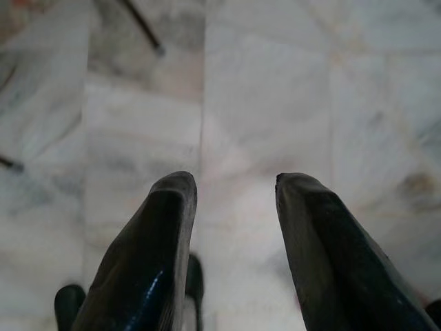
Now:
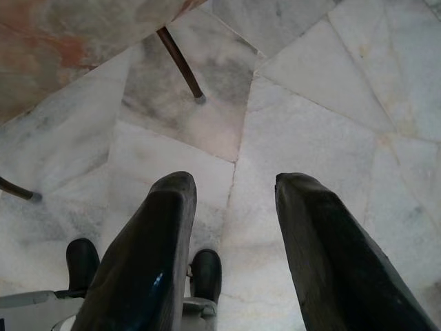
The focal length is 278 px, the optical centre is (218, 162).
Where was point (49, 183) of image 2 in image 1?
[29, 152]
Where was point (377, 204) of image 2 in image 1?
[341, 118]
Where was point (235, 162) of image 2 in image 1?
[201, 103]
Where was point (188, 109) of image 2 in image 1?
[151, 62]
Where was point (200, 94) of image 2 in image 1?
[160, 46]
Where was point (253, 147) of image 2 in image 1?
[216, 86]
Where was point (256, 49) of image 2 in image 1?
out of view
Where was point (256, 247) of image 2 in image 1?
[235, 176]
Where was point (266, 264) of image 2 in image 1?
[246, 190]
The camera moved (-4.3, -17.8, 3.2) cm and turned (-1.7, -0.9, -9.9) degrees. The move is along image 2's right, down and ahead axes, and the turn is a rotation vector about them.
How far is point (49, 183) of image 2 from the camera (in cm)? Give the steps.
Same point in image 1: (29, 152)
Lens distortion: small
With the camera's turn undone = (29, 152) rotated by (1.7, 0.9, 9.9) degrees = (40, 112)
Parallax in y = 112 - 183 = -71 px
Pixels from centre = 112 - 162 = -50 px
Depth = (focal length * move down - pixels from centre * move ahead) / parallax = (278 * (-17.8) - (-50) * 3.2) / (-71) = (-4948.4 - (-160)) / (-71) = -4788.4 / (-71) = 67.4 cm
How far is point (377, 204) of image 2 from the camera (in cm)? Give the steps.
Same point in image 1: (341, 118)
Lens distortion: small
With the camera's turn undone = (341, 118) rotated by (1.7, 0.9, 9.9) degrees = (353, 132)
Parallax in y = 132 - 204 = -72 px
Pixels from centre = 132 - 162 = -30 px
Depth = (focal length * move down - pixels from centre * move ahead) / parallax = (278 * (-17.8) - (-30) * 3.2) / (-72) = (-4948.4 - (-96)) / (-72) = -4852.4 / (-72) = 67.4 cm
